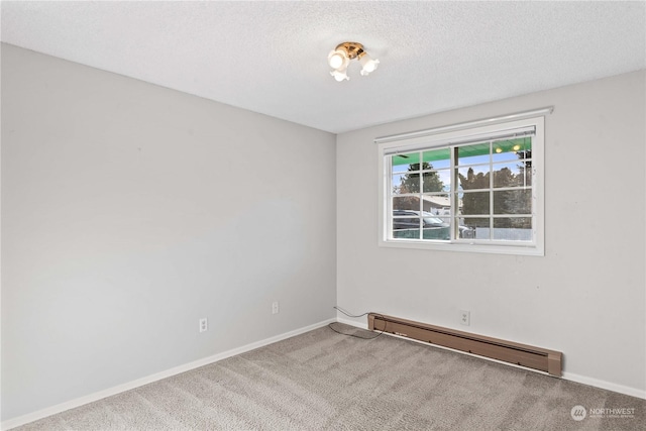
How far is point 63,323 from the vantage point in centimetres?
244

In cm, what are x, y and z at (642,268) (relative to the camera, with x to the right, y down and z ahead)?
(232, 39, 260)

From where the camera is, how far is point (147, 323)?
286 centimetres

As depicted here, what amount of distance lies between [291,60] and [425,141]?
188 cm

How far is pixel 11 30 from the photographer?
2.08 m

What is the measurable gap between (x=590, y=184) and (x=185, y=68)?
3.21m

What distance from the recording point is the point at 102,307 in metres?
2.62

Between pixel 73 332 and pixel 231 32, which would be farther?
pixel 73 332

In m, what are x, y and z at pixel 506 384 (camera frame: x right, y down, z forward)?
(1.43, 1.32, 2.79)

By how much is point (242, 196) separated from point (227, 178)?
24cm

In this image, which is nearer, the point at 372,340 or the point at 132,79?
the point at 132,79

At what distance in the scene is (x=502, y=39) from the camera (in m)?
2.17

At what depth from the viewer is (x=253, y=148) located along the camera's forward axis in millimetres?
3641

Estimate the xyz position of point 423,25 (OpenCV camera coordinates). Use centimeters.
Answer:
(57, -107, 201)

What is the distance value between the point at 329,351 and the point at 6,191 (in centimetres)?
281

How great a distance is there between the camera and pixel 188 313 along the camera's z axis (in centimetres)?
311

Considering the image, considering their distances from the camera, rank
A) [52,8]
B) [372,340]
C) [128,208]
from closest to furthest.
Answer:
[52,8]
[128,208]
[372,340]

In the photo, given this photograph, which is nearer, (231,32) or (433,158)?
(231,32)

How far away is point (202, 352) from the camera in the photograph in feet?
10.5

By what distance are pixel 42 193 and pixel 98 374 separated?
1341mm

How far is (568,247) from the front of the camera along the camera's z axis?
2.91 meters

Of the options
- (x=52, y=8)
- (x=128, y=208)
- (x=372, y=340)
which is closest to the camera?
(x=52, y=8)

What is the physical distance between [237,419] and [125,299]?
4.08ft
